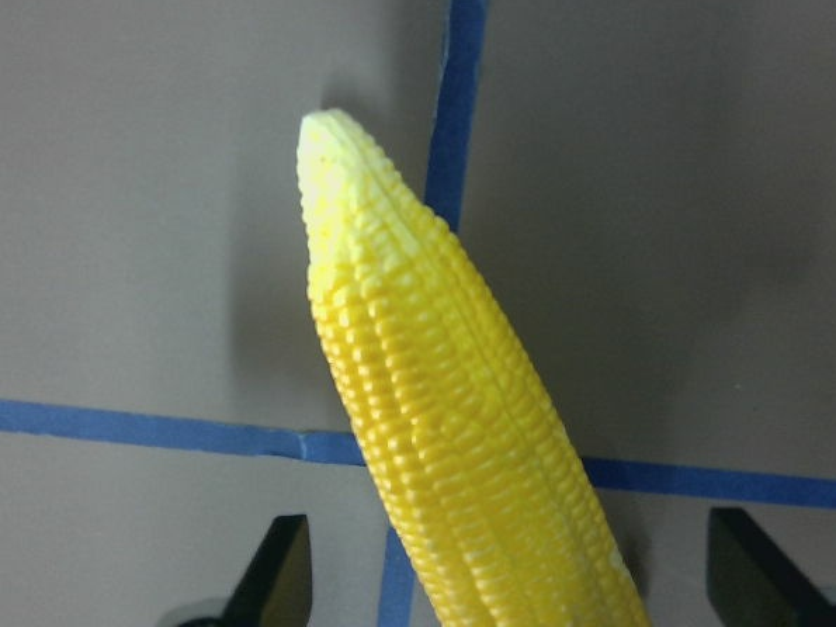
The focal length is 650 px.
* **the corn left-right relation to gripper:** left
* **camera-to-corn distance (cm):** 14.7
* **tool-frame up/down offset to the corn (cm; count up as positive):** +3.4
